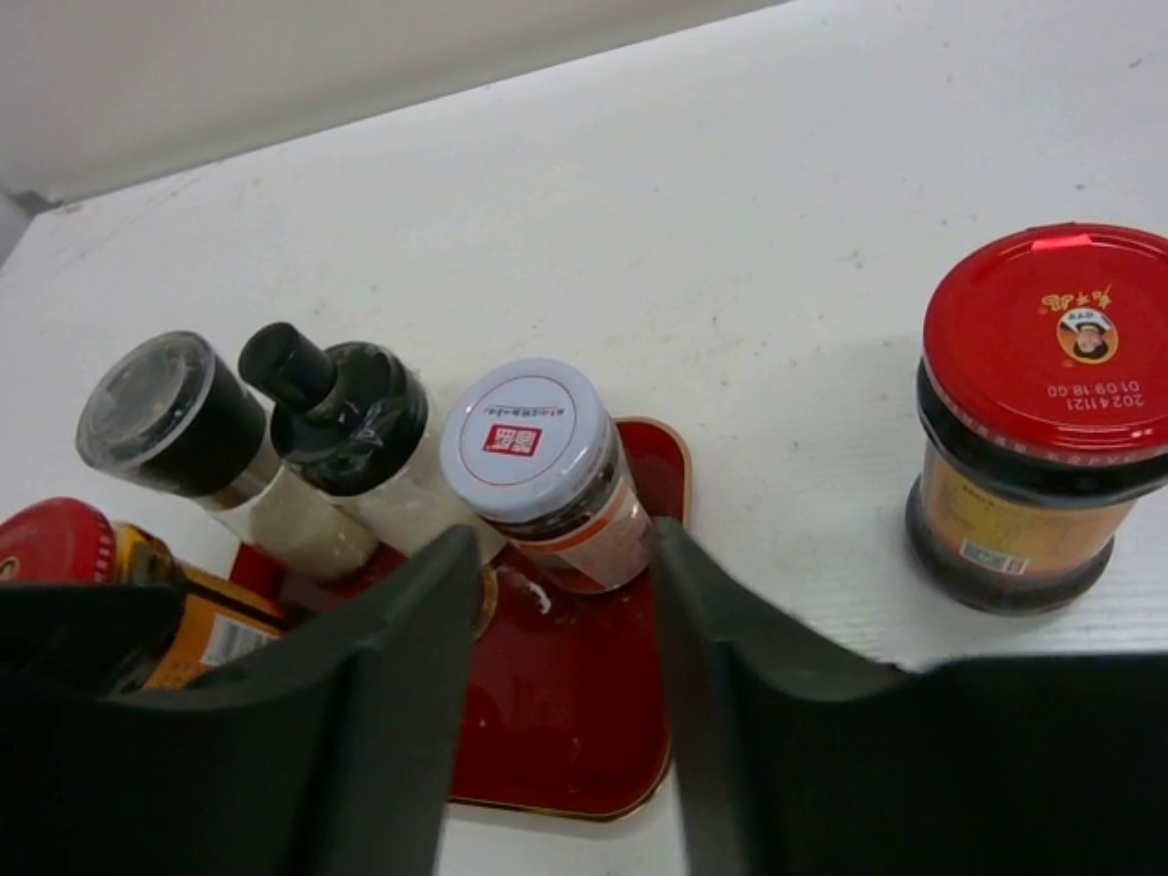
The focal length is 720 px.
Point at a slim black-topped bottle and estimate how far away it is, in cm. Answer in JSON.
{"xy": [354, 418], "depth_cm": 25.6}
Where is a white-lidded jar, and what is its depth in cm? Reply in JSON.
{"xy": [533, 455], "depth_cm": 24.4}
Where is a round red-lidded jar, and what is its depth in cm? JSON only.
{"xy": [1044, 364], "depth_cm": 16.5}
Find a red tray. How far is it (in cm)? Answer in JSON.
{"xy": [566, 725], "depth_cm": 29.3}
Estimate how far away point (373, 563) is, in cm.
36.2
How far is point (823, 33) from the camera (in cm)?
45.8
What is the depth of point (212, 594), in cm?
25.1
